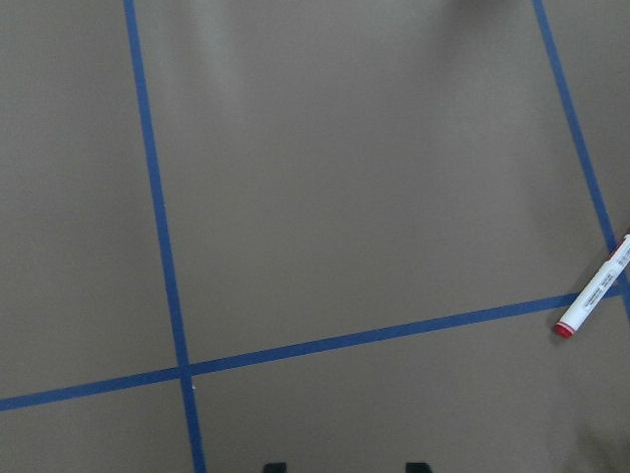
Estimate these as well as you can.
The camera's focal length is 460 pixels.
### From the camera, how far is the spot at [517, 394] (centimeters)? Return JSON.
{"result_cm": 40.7}

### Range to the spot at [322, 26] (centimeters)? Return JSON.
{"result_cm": 45.5}

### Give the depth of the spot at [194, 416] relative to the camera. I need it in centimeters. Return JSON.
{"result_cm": 40.1}

